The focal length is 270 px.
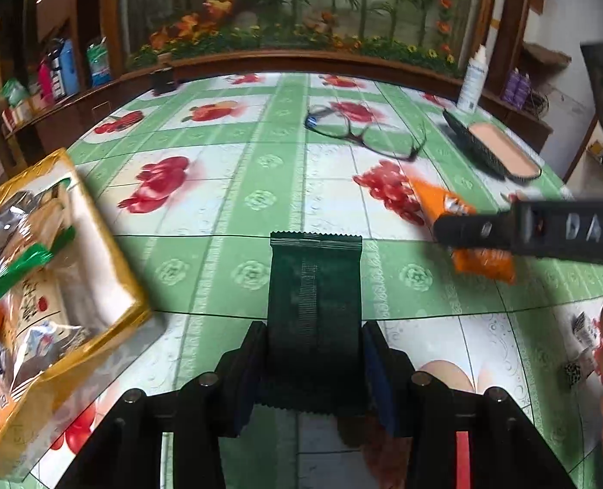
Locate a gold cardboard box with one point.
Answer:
(66, 404)

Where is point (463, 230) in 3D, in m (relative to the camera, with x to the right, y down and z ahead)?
(0.082, -0.008, 0.117)

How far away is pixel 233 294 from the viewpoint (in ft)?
0.475

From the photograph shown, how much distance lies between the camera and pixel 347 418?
0.101m

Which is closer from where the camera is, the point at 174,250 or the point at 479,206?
the point at 174,250

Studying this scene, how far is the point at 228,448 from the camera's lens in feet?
0.292

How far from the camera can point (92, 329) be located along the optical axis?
9.9cm

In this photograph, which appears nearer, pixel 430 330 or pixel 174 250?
pixel 430 330

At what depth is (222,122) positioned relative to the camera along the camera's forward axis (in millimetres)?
307

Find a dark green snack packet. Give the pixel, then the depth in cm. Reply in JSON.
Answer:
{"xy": [315, 279], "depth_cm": 12.1}

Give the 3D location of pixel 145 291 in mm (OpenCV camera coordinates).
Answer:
(-97, 28, 142)

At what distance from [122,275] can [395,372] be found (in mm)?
131

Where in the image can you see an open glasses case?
(497,153)

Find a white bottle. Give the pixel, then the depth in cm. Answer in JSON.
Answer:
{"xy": [472, 84], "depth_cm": 41.4}

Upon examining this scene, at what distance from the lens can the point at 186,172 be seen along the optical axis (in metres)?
0.228

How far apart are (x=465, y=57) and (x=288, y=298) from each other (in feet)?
5.088

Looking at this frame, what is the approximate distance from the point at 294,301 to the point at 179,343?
0.067m

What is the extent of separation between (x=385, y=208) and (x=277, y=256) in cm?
11.0

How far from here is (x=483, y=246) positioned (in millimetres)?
107

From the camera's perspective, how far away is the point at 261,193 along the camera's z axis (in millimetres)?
206

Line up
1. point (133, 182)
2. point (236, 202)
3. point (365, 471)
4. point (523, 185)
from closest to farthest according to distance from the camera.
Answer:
point (365, 471) < point (236, 202) < point (133, 182) < point (523, 185)
